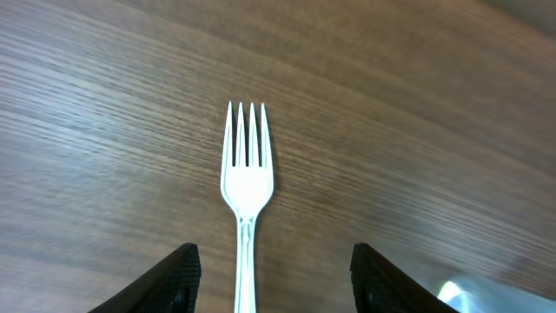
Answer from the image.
What is the distance between the camera and the spot at (318,29)?
17 centimetres

Would the spot at (56,96) be farther from the viewpoint than the spot at (150,293)? (Y/N)
Y

How far is the spot at (288,222) from where the picture was taken?
16 centimetres

Say the depth of the spot at (363,229).
17 centimetres

